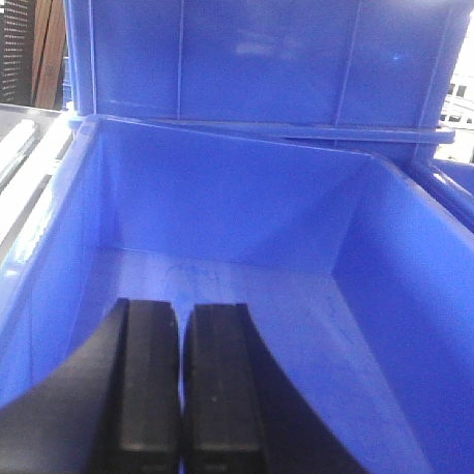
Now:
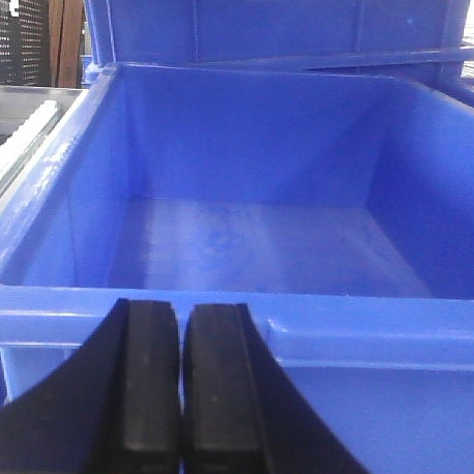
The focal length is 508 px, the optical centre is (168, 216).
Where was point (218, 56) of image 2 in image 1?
[200, 116]
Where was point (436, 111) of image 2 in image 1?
[407, 201]
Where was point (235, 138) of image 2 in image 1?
[210, 198]
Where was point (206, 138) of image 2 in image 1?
[181, 195]
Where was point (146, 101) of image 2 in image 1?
[123, 155]
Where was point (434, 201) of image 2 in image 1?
[398, 290]
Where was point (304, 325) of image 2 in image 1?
out of view
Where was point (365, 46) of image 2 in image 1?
[344, 120]
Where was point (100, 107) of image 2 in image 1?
[75, 178]
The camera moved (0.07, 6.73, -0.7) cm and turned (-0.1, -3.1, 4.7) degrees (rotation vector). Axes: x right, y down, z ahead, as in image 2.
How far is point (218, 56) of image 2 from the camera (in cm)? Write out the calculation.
Match in image 1: (200, 116)
Lens distortion: small
Without the rotation = (200, 116) rotated by (0.1, 3.1, -4.7) degrees = (219, 111)
Shift in y = 111 - 56 = 55 px
Pixels from centre = 111 - 216 = -105 px
Depth = (focal length * move down - pixels from centre * move ahead) / shift = (508 * 6.73 - (-105) * (-0.7)) / 55 = (3418.84 - 73.5) / 55 = 3345.34 / 55 = 60.8 cm
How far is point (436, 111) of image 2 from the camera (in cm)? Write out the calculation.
Match in image 1: (407, 201)
Lens distortion: small
Without the rotation = (407, 201) rotated by (0.1, 3.1, -4.7) degrees = (439, 178)
Shift in y = 178 - 111 = 67 px
Pixels from centre = 178 - 216 = -38 px
Depth = (focal length * move down - pixels from centre * move ahead) / shift = (508 * 6.73 - (-38) * (-0.7)) / 67 = (3418.84 - 26.6) / 67 = 3392.24 / 67 = 50.6 cm
